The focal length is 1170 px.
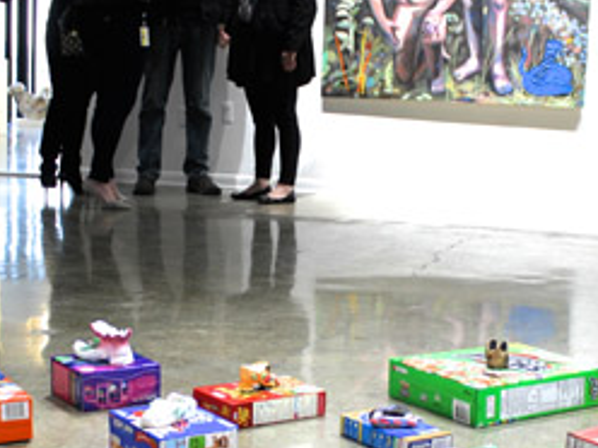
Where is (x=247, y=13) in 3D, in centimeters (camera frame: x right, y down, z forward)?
(-25, -100, 567)

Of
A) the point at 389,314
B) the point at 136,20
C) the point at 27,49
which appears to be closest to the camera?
the point at 389,314

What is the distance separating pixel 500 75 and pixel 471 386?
4.28 metres

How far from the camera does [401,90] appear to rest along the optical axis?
6.35 m

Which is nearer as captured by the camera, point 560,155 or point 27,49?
point 560,155

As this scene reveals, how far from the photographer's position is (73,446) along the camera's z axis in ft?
6.19

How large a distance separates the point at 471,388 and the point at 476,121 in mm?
4342

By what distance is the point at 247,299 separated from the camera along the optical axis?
3.18 m

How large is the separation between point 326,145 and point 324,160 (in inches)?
3.2

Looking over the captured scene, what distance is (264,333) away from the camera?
2763 millimetres

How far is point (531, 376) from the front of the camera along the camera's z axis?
2.16 metres

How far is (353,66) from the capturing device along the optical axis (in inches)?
254

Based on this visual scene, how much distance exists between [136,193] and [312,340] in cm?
332

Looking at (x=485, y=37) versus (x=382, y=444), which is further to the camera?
(x=485, y=37)

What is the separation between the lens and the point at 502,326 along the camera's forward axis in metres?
2.93

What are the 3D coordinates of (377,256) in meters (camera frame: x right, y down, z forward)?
(0.27, 0.11, 4.08)

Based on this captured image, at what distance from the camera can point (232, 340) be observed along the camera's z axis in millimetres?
2674

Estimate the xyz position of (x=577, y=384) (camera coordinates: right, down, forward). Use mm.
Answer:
(525, 303, 2197)

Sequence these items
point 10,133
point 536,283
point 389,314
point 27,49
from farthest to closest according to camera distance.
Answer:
point 27,49
point 10,133
point 536,283
point 389,314

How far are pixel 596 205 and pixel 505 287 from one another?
2.73 m

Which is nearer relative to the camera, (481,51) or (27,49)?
(481,51)

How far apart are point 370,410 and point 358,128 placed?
4537 millimetres

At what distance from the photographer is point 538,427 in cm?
210
